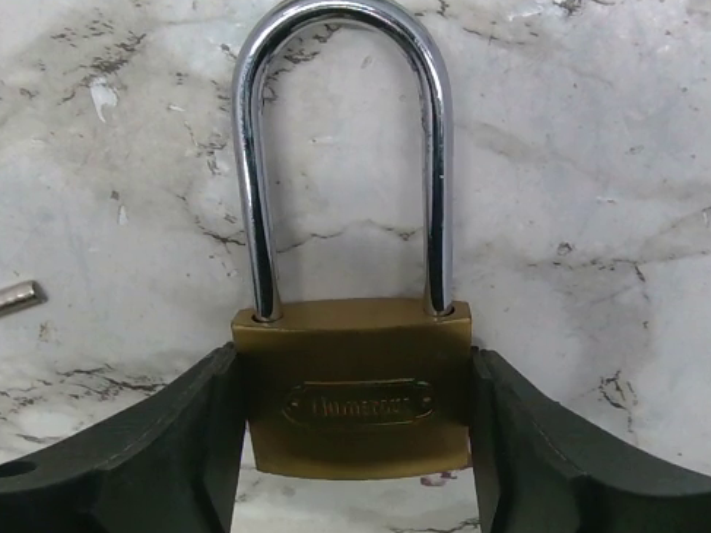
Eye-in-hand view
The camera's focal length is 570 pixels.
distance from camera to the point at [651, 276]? roughly 0.140 m
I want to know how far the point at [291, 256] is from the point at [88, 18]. roughly 0.066 m
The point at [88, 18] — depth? roughly 0.123 m
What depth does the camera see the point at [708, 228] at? roughly 0.134 m
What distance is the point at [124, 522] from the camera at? roughly 0.073 m
